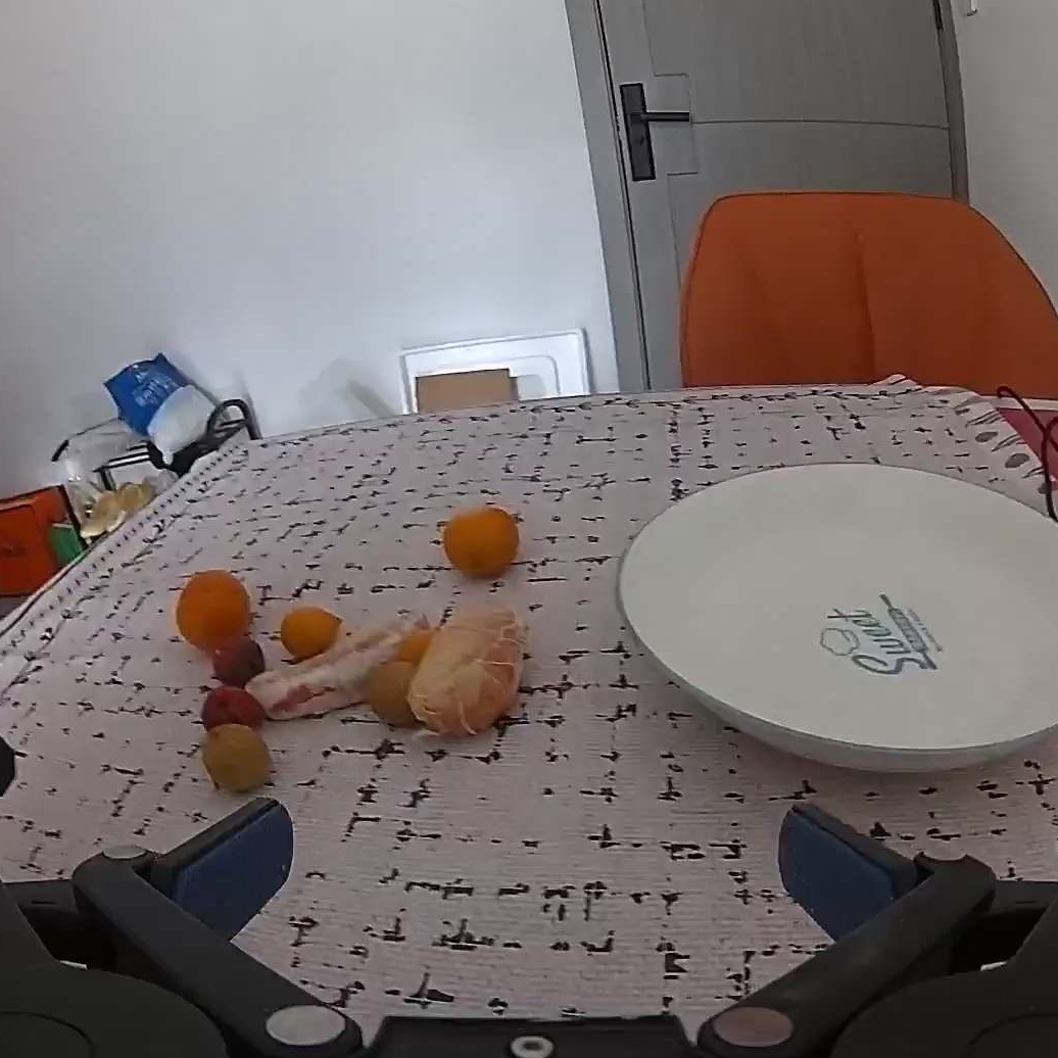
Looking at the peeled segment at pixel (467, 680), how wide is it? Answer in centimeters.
About 3.8 cm
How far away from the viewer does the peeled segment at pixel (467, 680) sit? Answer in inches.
About 11.0 in
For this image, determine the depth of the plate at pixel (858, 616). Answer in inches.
About 11.9 in
